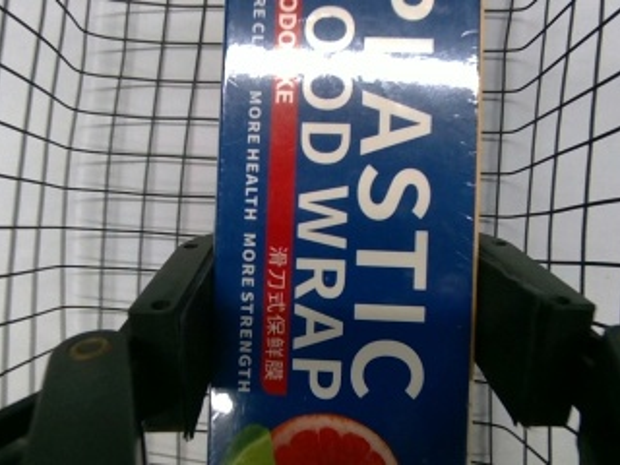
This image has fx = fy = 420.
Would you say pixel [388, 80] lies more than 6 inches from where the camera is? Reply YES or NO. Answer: NO
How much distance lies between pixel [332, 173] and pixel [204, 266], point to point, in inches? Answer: About 1 inch apart.
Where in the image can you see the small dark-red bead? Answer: I can't find the small dark-red bead in this picture.
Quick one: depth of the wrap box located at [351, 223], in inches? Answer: That's 3 inches.
